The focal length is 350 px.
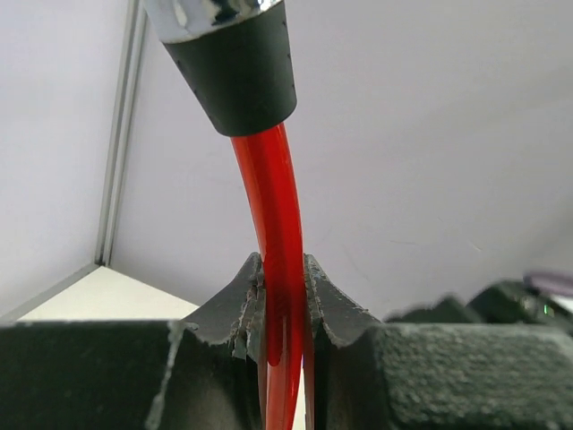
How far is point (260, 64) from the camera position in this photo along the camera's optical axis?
0.248 ft

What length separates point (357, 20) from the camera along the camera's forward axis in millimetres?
589

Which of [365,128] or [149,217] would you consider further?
[149,217]

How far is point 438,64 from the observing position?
586 millimetres

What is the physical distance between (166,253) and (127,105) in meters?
0.339

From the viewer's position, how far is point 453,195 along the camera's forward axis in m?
0.651

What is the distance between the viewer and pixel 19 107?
0.513 m

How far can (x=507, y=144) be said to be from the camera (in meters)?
0.604

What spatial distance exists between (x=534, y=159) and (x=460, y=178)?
0.121 meters

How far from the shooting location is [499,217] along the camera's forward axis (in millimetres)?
648

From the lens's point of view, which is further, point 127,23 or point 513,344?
point 127,23

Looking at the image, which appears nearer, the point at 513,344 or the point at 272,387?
the point at 513,344

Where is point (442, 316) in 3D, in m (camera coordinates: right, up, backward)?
(0.115, -0.072, -0.257)

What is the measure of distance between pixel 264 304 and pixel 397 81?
595 millimetres

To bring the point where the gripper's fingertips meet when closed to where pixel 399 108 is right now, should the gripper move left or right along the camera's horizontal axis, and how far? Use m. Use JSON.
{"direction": "right", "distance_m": 0.200}

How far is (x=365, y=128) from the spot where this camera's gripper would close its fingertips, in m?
0.548

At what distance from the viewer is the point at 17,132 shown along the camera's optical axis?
1.718ft

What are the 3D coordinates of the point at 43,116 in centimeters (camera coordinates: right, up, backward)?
(-39.0, 16.4, -55.6)

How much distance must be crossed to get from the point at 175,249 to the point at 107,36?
450 millimetres

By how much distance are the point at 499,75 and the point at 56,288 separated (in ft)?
3.008

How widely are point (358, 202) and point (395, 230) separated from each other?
93mm

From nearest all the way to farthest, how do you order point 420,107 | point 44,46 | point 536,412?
point 536,412
point 44,46
point 420,107

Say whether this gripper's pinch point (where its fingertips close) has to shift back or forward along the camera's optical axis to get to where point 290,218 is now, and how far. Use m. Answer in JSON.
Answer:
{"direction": "back", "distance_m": 0.051}

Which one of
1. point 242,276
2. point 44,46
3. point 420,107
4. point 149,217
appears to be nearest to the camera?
point 242,276

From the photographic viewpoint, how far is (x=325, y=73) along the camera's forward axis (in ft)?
2.062

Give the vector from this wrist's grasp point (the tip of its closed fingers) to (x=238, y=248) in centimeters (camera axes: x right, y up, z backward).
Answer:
(-10.8, -4.9, -63.4)

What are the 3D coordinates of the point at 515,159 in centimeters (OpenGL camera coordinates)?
(40.1, 10.3, -61.0)
